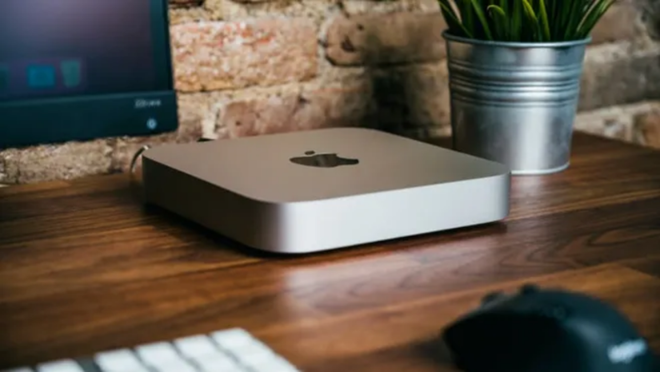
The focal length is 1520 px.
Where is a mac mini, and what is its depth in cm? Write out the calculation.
Position in the image: (322, 188)
Edge pixels: (145, 185), (507, 193)
Size in pixels = √((507 - 145)² + (193 - 185)²) = 362 px
True size ≈ 23.8 cm
Distance from the camera = focal length · true size / size in pixels = 1520 · 23.8 / 362 = 99.9 cm
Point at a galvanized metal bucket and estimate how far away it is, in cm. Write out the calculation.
Position in the image: (515, 100)
Edge pixels: (443, 35), (570, 150)
Size in pixels = √((570 - 443)² + (150 - 35)²) = 171 px
True size ≈ 13.0 cm
Distance from the camera = focal length · true size / size in pixels = 1520 · 13.0 / 171 = 115.6 cm
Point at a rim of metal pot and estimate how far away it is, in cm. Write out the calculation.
Position in the image: (512, 44)
Edge pixels: (442, 36), (587, 42)
Size in pixels = √((587 - 442)² + (42 - 36)²) = 145 px
True size ≈ 11.2 cm
Distance from the camera = focal length · true size / size in pixels = 1520 · 11.2 / 145 = 117.4 cm
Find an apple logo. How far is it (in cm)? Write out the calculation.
Position in the image: (322, 160)
Edge pixels: (289, 159), (359, 161)
Size in pixels = √((359 - 289)² + (161 - 159)²) = 70 px
True size ≈ 4.9 cm
Distance from the camera = focal length · true size / size in pixels = 1520 · 4.9 / 70 = 106.4 cm
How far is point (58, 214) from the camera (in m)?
1.051
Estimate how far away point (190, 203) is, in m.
1.009
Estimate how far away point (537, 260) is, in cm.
96.1
